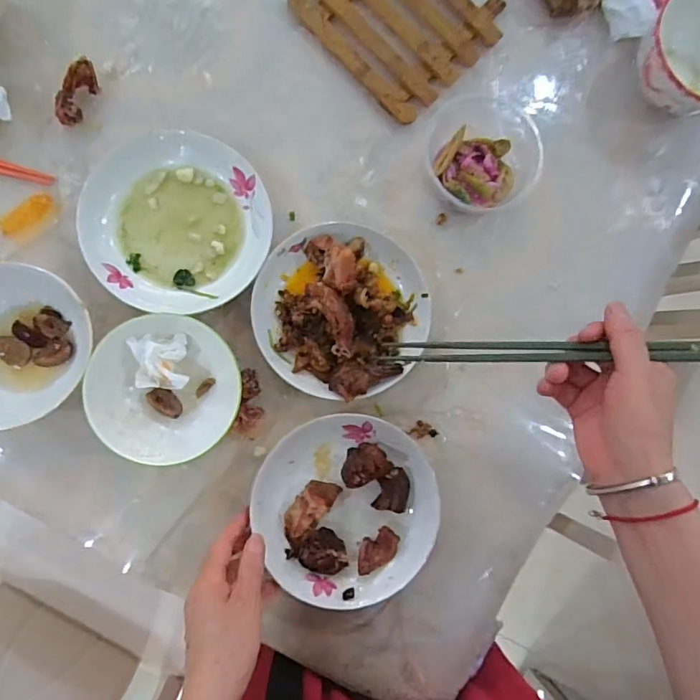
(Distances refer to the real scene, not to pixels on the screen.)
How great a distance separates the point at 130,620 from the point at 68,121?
0.695m

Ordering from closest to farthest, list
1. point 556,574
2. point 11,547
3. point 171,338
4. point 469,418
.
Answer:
1. point 171,338
2. point 469,418
3. point 11,547
4. point 556,574

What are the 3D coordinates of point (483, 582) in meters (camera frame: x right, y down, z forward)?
(0.134, 0.234, 0.517)

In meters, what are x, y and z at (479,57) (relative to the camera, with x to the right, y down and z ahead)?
(0.137, -0.309, 0.544)

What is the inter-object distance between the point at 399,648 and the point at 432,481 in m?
0.168

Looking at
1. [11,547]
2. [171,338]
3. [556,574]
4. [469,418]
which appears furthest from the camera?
[556,574]

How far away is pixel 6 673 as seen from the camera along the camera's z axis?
2.022 ft

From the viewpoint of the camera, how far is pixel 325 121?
0.521 meters

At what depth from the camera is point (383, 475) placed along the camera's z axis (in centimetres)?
47.9

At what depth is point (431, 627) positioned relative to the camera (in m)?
0.505

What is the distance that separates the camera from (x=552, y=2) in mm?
539

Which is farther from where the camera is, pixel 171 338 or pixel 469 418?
pixel 469 418

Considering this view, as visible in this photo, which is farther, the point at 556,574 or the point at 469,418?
the point at 556,574

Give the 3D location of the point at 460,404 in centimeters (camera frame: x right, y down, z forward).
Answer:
(11.2, 5.5, 52.3)

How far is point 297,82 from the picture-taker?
0.520 metres

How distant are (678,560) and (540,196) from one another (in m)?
0.372

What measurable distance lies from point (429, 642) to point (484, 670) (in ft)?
0.396

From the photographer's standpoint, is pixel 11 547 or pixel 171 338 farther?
pixel 11 547

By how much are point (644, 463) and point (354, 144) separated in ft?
1.272

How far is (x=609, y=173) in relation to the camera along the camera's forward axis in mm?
554

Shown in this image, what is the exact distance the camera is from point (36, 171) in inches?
19.26

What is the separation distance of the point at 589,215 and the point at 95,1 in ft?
1.790

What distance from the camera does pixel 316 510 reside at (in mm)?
465
